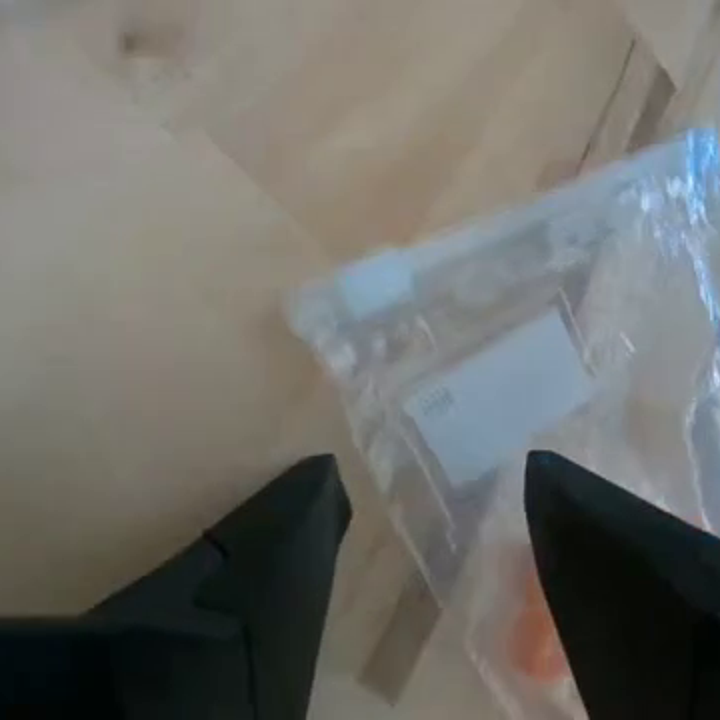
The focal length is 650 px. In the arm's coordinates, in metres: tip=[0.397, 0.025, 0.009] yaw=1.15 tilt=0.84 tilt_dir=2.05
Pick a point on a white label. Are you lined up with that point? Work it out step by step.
White label: pixel (519, 387)
Spot straight below the gripper: (418, 481)
Error right in the image ≈ 0.025 m
Error up in the image ≈ 0.020 m
Image right, in the arm's axes = (cos(yaw), sin(yaw)) = (cos(1.15), sin(1.15)) = (0.408, 0.913)
Image up, in the arm's axes = (-sin(yaw), cos(yaw)) = (-0.913, 0.408)
Move = error right × image right + error up × image up = 0.025 × (0.408, 0.913) + 0.020 × (-0.913, 0.408) = (-0.008, 0.031) m
Target = tip + move = (0.397, 0.025) + (-0.008, 0.031) = (0.389, 0.056) m
Distance to move = √((-0.008)² + 0.031²) = 0.032 m
Lined up (within 0.02 m)? 0.032 ≥ 0.02, so no
